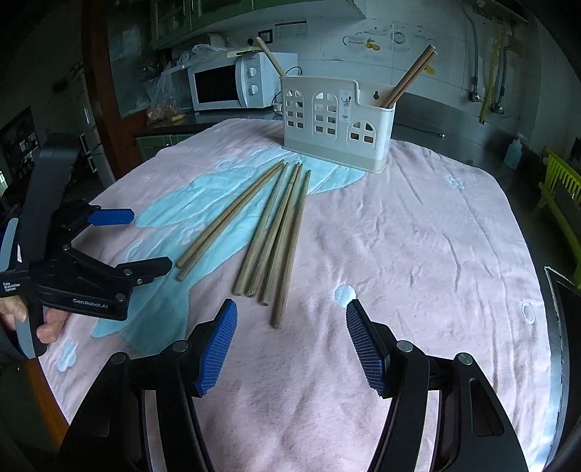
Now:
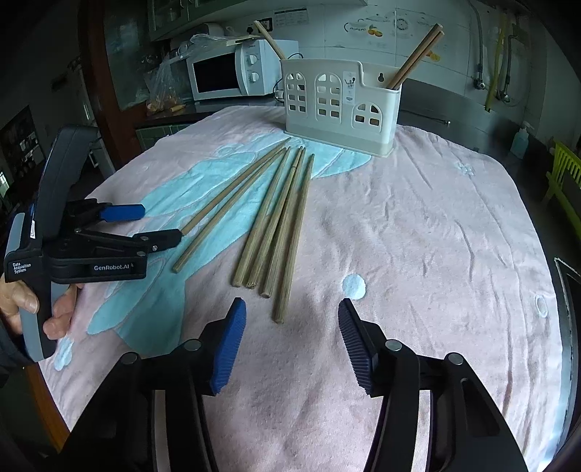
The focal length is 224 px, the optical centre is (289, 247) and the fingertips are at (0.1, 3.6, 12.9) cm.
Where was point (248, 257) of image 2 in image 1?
[248, 268]
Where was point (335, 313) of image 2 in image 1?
[328, 319]
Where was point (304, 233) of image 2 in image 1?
[299, 247]
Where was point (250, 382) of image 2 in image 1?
[249, 382]
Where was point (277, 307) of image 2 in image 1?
[275, 314]
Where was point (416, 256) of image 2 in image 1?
[404, 268]
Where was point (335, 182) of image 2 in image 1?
[329, 198]
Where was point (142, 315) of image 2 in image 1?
[147, 320]
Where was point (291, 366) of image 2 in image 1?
[288, 368]
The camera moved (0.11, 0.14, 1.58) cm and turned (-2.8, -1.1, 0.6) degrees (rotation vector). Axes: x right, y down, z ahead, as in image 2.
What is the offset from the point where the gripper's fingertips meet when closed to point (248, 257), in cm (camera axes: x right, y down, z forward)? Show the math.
Same point in image 1: (248, 268)
Lens distortion: small
Without the rotation = (248, 268) rotated by (2.8, 1.1, -0.6) degrees = (253, 257)
Shift in x = 253 - 248 = 5 px, too small to triangulate
Depth by eye: about 18.0 cm
Right of the camera = (x - centre x) * depth / focal length = (248 - 289) * 18.0 / 224 = -3.3 cm
Down from the camera = (y - centre y) * depth / focal length = (257 - 247) * 18.0 / 224 = 0.8 cm
Offset = (right, down, depth) - fingertips = (-3.3, 0.8, 18.0) - (0.1, 3.6, 12.9) = (-3.4, -2.8, 5.1) cm
Between the fingers? no
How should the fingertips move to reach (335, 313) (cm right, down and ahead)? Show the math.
Same point in image 1: (328, 319)
Lens distortion: small
Without the rotation = (328, 319) rotated by (2.8, 1.1, -0.6) degrees = (333, 307)
Shift in y = 307 - 313 = -6 px, too small to triangulate
Depth by eye: about 14.7 cm
Right of the camera: about 3.2 cm
Down from the camera: about 4.6 cm
Offset = (right, down, depth) - fingertips = (3.2, 4.6, 14.7) - (0.1, 3.6, 12.9) = (3.1, 1.0, 1.8) cm
Between the fingers? maybe
